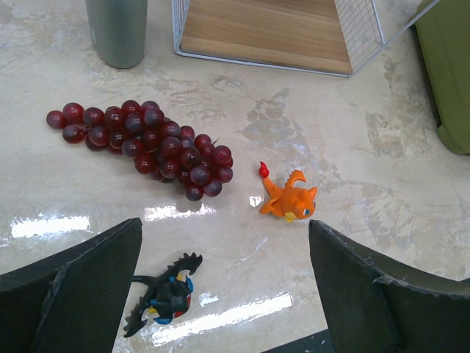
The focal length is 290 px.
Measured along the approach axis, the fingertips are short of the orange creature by 11.9 centimetres.
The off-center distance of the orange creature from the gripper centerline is 6.8 centimetres right.
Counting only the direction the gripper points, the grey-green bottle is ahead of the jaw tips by 22.8 centimetres.
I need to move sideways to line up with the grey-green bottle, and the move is 11.2 centimetres left.
